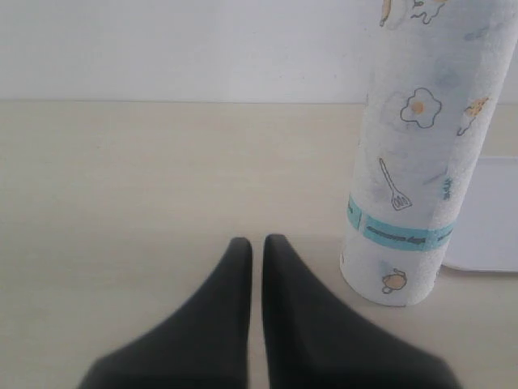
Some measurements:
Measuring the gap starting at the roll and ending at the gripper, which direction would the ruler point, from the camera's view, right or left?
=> Left
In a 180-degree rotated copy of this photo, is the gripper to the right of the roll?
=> Yes
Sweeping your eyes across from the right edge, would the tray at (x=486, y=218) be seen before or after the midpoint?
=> Before
